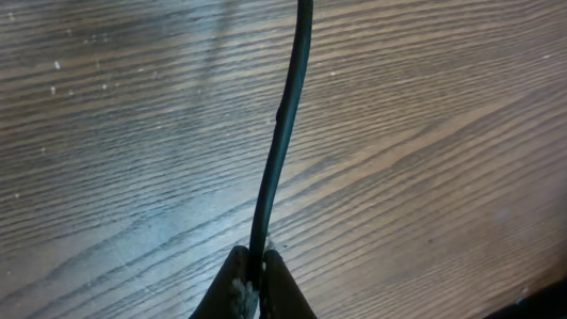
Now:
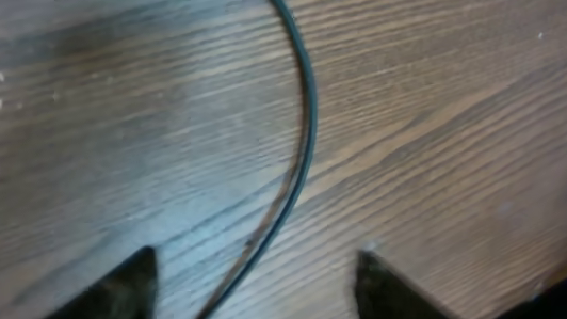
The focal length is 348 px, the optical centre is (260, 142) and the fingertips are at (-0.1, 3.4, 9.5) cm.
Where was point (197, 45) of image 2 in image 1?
[236, 47]
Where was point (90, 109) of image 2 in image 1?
[133, 100]
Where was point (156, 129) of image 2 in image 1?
[191, 123]
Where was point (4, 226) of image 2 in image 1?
[45, 204]
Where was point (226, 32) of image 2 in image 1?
[263, 37]
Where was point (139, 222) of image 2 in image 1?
[169, 209]
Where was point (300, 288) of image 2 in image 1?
[310, 279]
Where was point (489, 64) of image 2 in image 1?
[498, 80]
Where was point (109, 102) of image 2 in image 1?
[151, 95]
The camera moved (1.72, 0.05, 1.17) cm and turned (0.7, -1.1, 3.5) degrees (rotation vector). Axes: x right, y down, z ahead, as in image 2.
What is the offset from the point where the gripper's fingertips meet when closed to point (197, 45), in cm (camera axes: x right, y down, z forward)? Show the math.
Same point in image 1: (236, 47)
Lens distortion: small
Without the rotation = (236, 47) rotated by (-0.7, 1.1, -3.5) degrees = (237, 53)
Shift in x = 237 - 197 = 40 px
Pixels from centre = 237 - 260 = -23 px
Depth = (focal length · move right - pixels from centre · move ahead) / shift = (348 · 1.72 - (-23) · 1.17) / 40 = (598.56 - (-26.91)) / 40 = 625.47 / 40 = 15.6 cm
Right of the camera = (x - centre x) · depth / focal length = (197 - 260) · 15.6 / 348 = -2.8 cm
Down from the camera = (y - centre y) · depth / focal length = (45 - 142) · 15.6 / 348 = -4.3 cm
Offset = (right, down, depth) - fingertips = (-2.8, -4.3, 15.6) - (-0.1, 3.4, 9.5) = (-2.7, -7.7, 6.1) cm
Is that point where the fingertips would close? no
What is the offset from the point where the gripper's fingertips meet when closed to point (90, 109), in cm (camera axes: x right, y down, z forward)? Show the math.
Same point in image 1: (133, 100)
Lens distortion: small
Without the rotation = (133, 100) rotated by (-0.7, 1.1, -3.5) degrees = (138, 112)
Shift in x = 138 - 90 = 48 px
Pixels from centre = 138 - 260 = -122 px
Depth = (focal length · move right - pixels from centre · move ahead) / shift = (348 · 1.72 - (-122) · 1.17) / 48 = (598.56 - (-142.74)) / 48 = 741.3 / 48 = 15.4 cm
Right of the camera = (x - centre x) · depth / focal length = (90 - 260) · 15.4 / 348 = -7.5 cm
Down from the camera = (y - centre y) · depth / focal length = (109 - 142) · 15.4 / 348 = -1.5 cm
Offset = (right, down, depth) - fingertips = (-7.5, -1.5, 15.4) - (-0.1, 3.4, 9.5) = (-7.4, -4.9, 5.9) cm
Is that point where the fingertips would close? no
